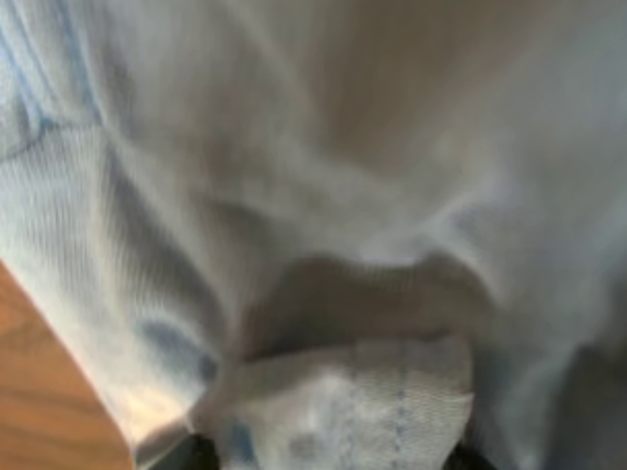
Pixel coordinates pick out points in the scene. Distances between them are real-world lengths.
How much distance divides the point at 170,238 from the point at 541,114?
52 millimetres

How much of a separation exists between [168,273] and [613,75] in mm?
64

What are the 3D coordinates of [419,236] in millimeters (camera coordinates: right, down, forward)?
(14, 0, 90)

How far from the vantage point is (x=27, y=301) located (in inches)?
4.45

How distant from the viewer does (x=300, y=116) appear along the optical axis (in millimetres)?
83

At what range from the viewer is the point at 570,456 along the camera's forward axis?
97 mm

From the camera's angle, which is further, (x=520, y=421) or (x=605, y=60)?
(x=520, y=421)

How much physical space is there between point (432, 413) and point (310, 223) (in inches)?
1.22

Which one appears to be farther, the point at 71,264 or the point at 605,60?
the point at 71,264

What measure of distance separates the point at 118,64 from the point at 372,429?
0.193ft

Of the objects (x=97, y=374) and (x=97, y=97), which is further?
(x=97, y=374)

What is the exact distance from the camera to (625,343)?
0.091 meters

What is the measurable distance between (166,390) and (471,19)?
0.240ft

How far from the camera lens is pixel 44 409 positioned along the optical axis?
0.419 feet

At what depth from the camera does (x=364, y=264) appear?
3.69 inches

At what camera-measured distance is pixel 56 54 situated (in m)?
0.083

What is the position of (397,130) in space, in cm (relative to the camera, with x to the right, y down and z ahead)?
(1.0, -1.3, 8.2)

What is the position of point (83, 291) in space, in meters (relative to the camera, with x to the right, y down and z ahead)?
(-0.034, 0.008, 0.101)

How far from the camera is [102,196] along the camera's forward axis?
93mm

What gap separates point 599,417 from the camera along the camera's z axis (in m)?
0.094
